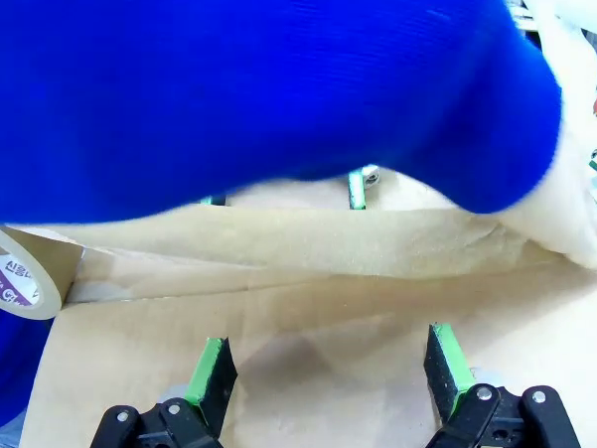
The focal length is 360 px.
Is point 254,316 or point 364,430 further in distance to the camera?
point 254,316

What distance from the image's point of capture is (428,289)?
11.39 inches

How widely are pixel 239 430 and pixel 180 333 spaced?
0.323 ft

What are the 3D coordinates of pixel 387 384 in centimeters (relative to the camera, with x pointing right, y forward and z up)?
(6.4, 23.5, -11.5)

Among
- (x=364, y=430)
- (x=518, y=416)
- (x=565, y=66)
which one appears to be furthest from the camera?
(x=565, y=66)

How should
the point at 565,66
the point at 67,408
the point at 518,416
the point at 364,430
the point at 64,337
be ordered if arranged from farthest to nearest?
1. the point at 565,66
2. the point at 64,337
3. the point at 67,408
4. the point at 364,430
5. the point at 518,416

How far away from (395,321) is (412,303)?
0.022 meters

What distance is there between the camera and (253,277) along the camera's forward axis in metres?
0.335

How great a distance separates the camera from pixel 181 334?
28.4 cm

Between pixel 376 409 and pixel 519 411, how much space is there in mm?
141

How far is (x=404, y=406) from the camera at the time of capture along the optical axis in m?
0.223

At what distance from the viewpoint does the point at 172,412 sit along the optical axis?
0.119 metres

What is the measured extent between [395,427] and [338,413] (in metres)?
0.042

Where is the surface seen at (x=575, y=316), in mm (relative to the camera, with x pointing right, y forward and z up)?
(234, 233, -77)

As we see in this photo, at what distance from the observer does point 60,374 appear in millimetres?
285

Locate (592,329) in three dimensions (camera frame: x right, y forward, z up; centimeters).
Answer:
(24.6, 22.0, -8.6)

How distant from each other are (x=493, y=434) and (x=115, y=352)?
318mm

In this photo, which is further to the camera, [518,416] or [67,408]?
[67,408]

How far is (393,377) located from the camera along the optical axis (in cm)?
23.1

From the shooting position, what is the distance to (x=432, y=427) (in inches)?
8.16

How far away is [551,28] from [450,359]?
603mm

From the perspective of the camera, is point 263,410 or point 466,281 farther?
point 466,281

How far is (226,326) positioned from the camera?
0.301m
